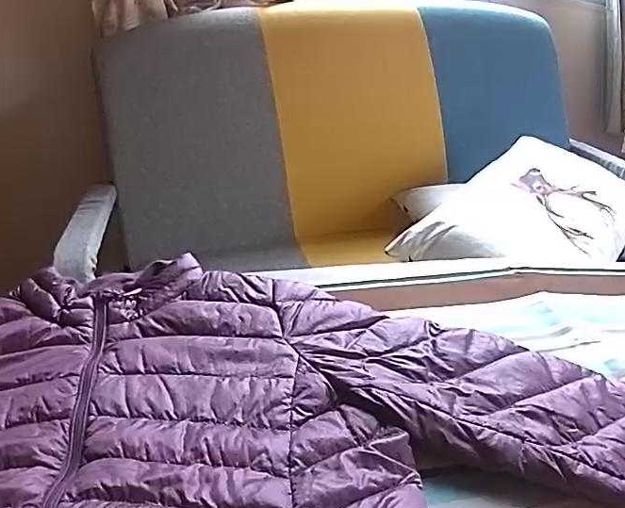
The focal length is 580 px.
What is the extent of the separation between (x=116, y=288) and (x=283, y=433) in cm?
28.5

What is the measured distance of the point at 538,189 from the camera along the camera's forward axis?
977 millimetres

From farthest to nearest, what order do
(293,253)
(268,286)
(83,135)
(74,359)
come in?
(83,135)
(293,253)
(268,286)
(74,359)

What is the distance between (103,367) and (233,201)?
837 millimetres

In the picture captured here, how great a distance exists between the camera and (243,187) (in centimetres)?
122.9

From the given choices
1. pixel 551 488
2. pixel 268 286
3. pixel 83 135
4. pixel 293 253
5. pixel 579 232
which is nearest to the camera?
pixel 551 488

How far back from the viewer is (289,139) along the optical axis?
1.233m

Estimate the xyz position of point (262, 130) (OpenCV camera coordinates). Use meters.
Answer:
(-0.099, -0.266, 1.221)

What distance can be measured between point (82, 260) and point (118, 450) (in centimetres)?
55.2

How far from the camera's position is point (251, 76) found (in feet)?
3.943

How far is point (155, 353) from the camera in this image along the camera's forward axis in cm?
43.6

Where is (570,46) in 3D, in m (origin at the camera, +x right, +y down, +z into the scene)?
(0.775, -0.658, 1.548)

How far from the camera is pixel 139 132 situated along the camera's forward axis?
3.872 ft

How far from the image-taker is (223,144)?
1.211m

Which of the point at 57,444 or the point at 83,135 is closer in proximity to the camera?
the point at 57,444

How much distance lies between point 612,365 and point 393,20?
100.5 centimetres

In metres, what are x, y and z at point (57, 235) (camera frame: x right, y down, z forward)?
(-0.700, -0.076, 1.510)

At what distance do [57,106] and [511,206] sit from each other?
3.699 ft

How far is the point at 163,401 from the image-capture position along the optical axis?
0.382m

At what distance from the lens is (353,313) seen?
49.1cm

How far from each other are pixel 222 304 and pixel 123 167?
78.5cm

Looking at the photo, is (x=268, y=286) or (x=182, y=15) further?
(x=182, y=15)

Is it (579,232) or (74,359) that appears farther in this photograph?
(579,232)
